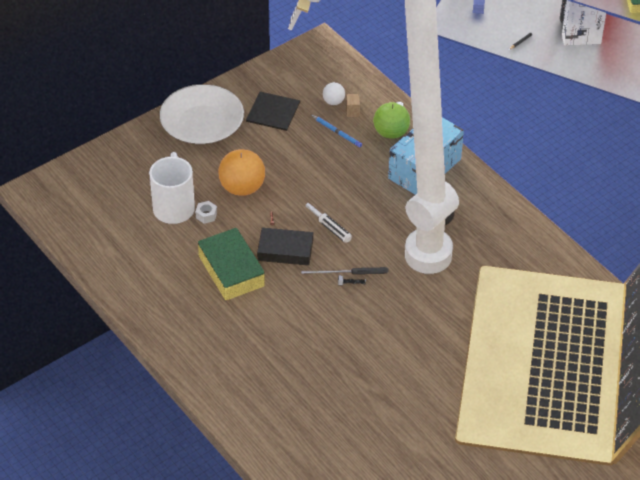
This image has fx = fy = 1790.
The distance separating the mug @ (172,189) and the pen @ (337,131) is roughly 1.2 ft.
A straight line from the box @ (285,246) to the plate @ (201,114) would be 1.2 ft long.
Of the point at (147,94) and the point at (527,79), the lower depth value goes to the point at (147,94).
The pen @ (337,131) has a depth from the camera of 10.3 ft.
